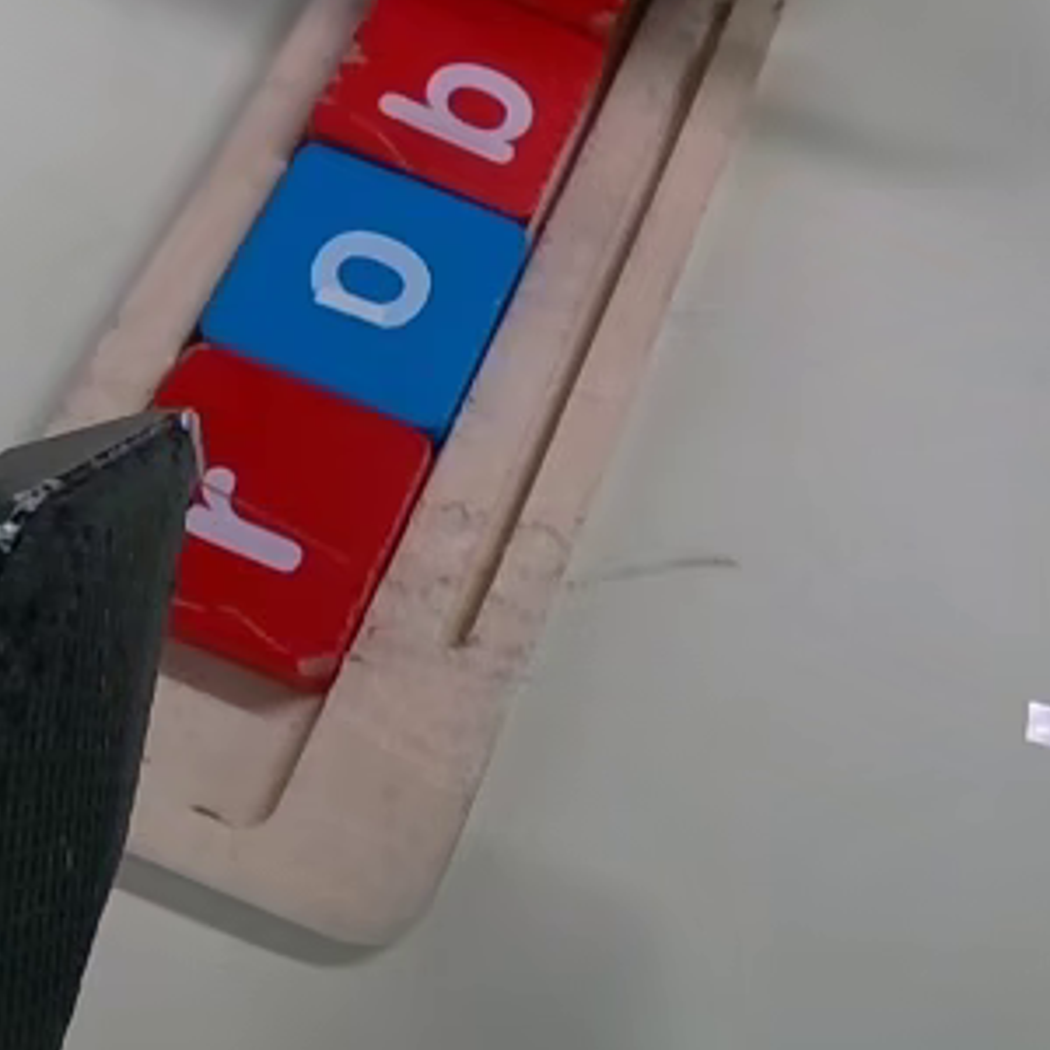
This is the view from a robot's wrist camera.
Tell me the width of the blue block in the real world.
It's about 3.1 cm across.
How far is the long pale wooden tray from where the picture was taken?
Around 14.3 cm.
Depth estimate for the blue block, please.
Depth: 16.6 cm.
